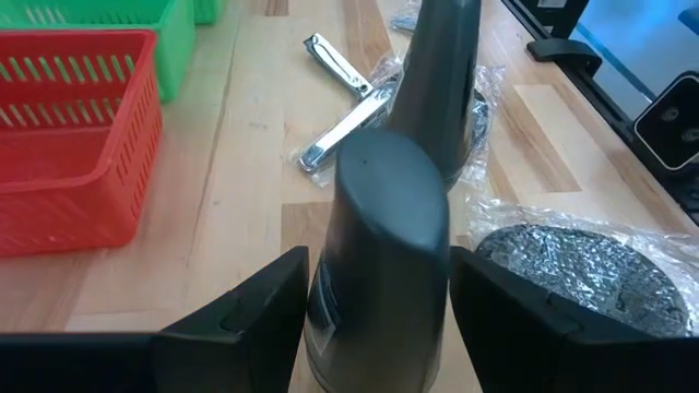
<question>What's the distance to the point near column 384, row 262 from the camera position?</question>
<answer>~2.5 inches</answer>
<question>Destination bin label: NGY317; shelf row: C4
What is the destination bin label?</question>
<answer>NGY317</answer>
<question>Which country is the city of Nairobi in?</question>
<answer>Kenya</answer>
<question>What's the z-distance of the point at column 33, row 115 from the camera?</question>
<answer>~8.0 inches</answer>
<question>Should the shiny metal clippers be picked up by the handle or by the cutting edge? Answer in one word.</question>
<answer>Handle</answer>
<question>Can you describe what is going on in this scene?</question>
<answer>A gripper with black fingers is at a dark, smooth object with a slanted top, above a wooden tabletop. Red and green plastic baskets sit on the left, and shiny metal nail clippers and some items in clear plastic lie further along the table.</answer>
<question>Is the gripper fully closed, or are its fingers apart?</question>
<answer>Open, fingers apart</answer>
